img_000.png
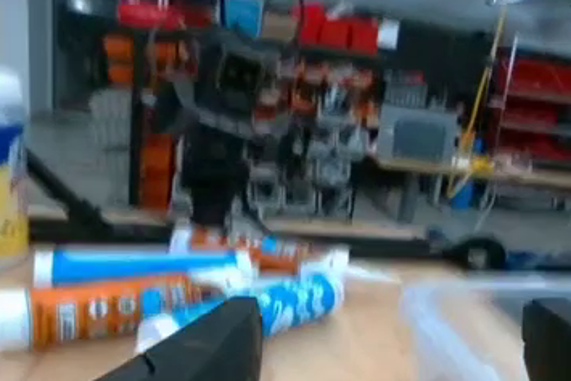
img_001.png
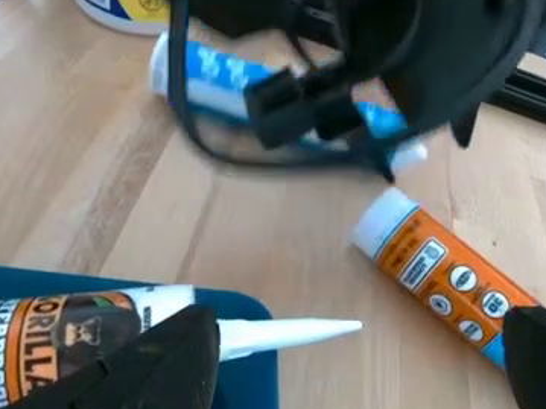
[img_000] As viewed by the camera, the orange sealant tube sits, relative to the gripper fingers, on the left.
